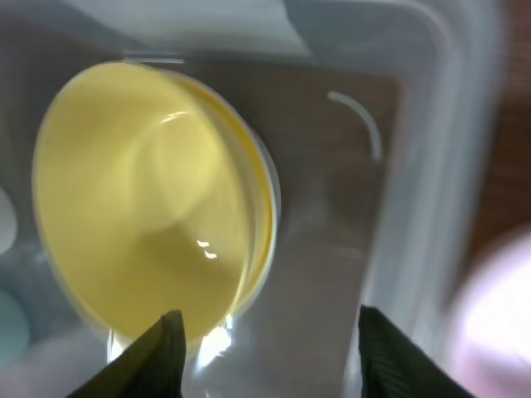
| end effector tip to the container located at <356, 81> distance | 5.0 inches. |
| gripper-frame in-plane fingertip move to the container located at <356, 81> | Right by 1.7 inches, up by 2.0 inches. |
